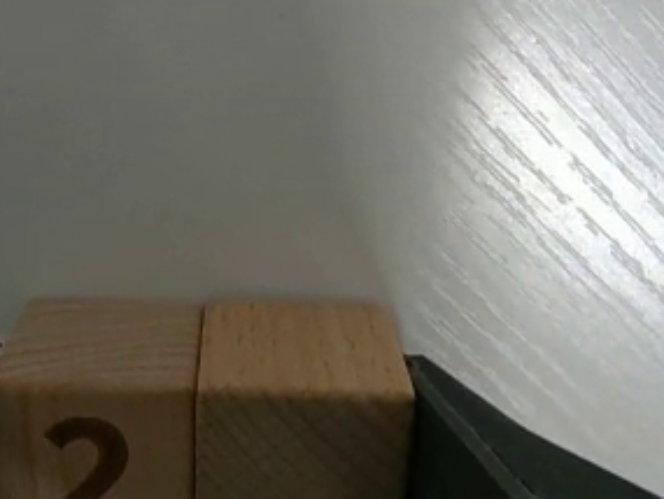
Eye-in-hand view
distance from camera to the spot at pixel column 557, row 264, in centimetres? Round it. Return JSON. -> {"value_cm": 15}
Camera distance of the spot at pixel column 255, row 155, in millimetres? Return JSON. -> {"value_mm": 142}
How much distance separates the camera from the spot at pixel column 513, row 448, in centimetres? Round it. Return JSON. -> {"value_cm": 10}
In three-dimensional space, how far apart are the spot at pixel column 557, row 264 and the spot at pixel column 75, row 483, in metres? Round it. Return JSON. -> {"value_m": 0.08}
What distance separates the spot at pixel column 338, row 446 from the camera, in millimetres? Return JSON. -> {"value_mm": 129}
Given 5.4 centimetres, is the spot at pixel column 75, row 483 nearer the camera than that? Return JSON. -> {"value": false}
